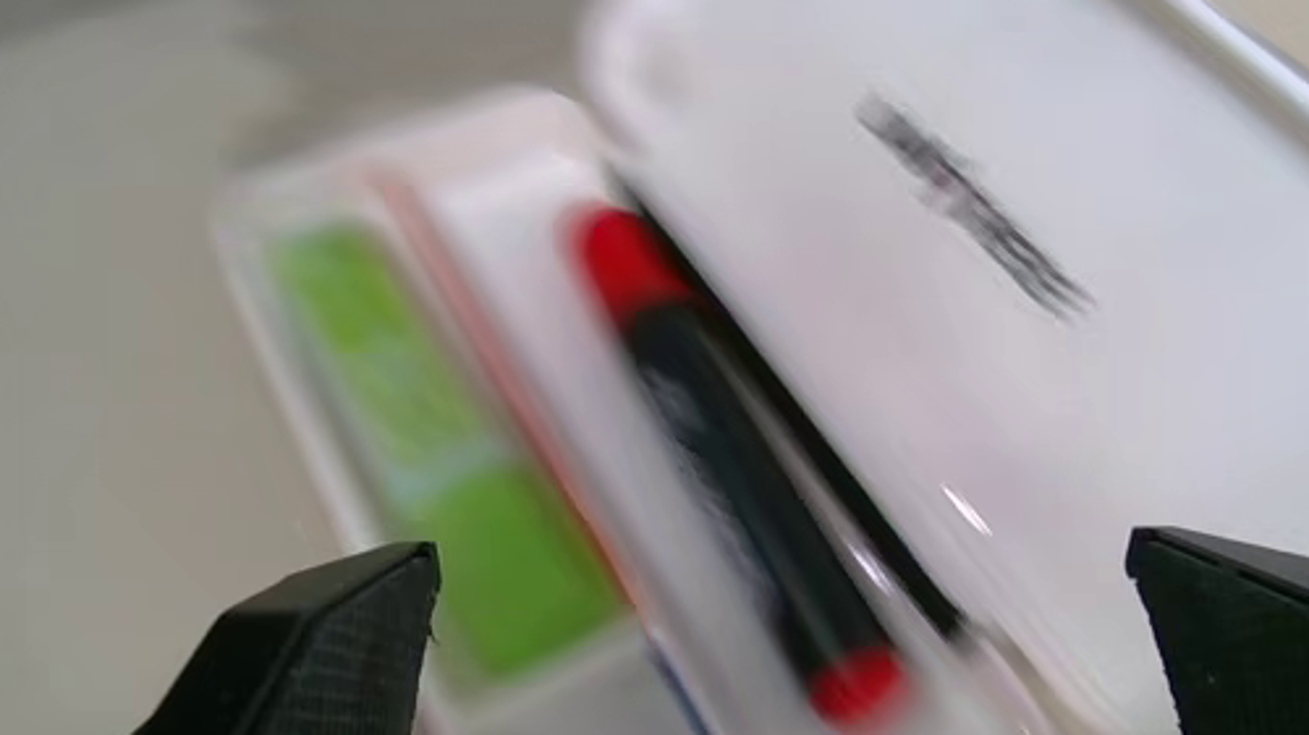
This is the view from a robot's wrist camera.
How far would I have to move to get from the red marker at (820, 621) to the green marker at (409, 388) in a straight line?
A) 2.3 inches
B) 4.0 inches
B)

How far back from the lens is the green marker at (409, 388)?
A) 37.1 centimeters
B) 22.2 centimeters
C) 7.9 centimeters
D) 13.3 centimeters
B)

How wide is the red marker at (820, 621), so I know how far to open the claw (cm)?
1.7 centimeters

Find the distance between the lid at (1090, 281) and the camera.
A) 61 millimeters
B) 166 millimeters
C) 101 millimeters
B)

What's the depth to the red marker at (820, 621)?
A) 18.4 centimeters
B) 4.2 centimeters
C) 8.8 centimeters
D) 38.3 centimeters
A)

